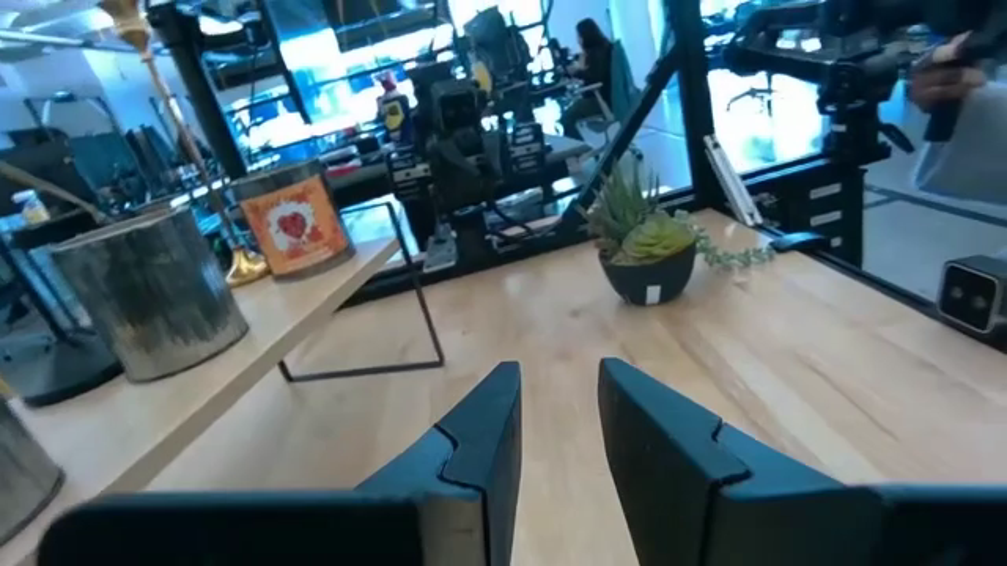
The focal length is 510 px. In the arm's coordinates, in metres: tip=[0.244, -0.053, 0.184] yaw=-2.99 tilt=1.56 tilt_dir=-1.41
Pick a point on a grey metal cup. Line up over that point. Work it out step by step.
Grey metal cup: at (142, 269)
Going straight down, the gripper lands: below the image
Gap right in the image ≈ -0.218 m
Gap up in the image ≈ 0.171 m
Image right, in the arm's axes = (cos(yaw), sin(yaw)) = (cos(-2.99), sin(-2.99)) = (-0.989, -0.151)
Image up, in the arm's axes = (-sin(yaw), cos(yaw)) = (0.151, -0.989)
Move = gap right × image right + gap up × image up = -0.218 × (-0.989, -0.151) + 0.171 × (0.151, -0.989) = (0.241, -0.136) m
New position = tip + move = (0.244, -0.053) + (0.241, -0.136) = (0.485, -0.189) m
Distance to move = √(0.241² + (-0.136)²) = 0.277 m
Lined up to begin with (within 0.02 m)? 0.277 ≥ 0.02, so no
